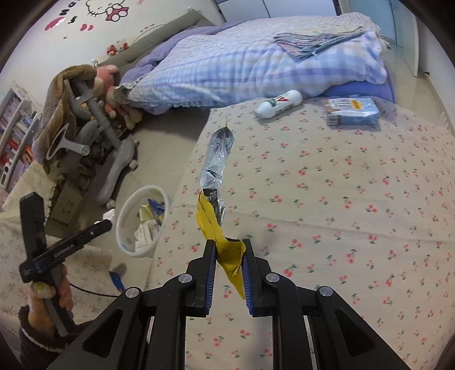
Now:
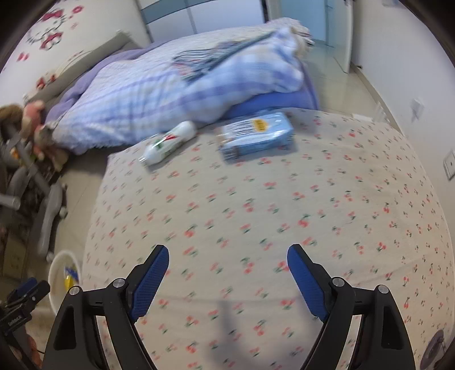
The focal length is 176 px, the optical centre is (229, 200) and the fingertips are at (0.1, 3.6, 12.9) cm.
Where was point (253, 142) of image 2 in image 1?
[351, 115]
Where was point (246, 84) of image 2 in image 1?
[347, 71]
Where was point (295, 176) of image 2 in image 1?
[380, 148]
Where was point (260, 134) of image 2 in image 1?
[356, 111]
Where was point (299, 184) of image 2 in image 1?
[382, 154]
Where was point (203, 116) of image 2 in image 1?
[308, 89]
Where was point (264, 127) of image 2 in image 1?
[359, 106]
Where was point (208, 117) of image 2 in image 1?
[312, 90]
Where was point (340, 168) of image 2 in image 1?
[410, 151]
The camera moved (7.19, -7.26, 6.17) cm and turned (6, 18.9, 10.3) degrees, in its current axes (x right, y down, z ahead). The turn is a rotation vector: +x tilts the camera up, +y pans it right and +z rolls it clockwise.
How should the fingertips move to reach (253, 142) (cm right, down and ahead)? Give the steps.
Same point in image 1: (351, 115)
Lens distortion: too large to triangulate
Estimated depth ≈ 25.1 cm
Right of the camera ≈ 3.6 cm
Down from the camera ≈ -8.7 cm
From the fingertips = (right, down, depth) − fingertips = (3.6, -8.7, 25.1) − (0.1, 3.6, 12.9) = (3.5, -12.3, 12.2) cm
Between the fingers? no
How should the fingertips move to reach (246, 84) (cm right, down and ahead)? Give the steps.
Same point in image 1: (347, 71)
Lens distortion: too large to triangulate
Estimated depth ≈ 23.2 cm
Right of the camera ≈ 2.8 cm
Down from the camera ≈ -18.2 cm
From the fingertips = (right, down, depth) − fingertips = (2.8, -18.2, 23.2) − (0.1, 3.6, 12.9) = (2.7, -21.8, 10.3) cm
Between the fingers? no
